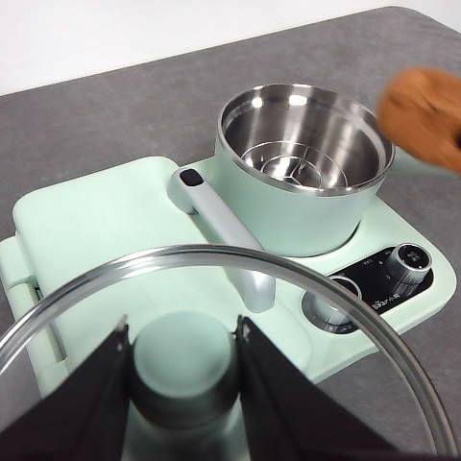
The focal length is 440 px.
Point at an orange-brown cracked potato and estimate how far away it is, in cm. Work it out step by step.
Pixel: (427, 108)
Edges: (423, 160), (452, 75)
Apparent span = sqrt((452 - 423)^2 + (160 - 75)^2) = 90 px
Real span ≈ 6.5 cm
Depth = focal length * real span / apparent span = 440 * 6.5 / 90 = 31.8 cm
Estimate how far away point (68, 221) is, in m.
0.381
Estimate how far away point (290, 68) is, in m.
0.745
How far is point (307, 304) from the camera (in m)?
0.359
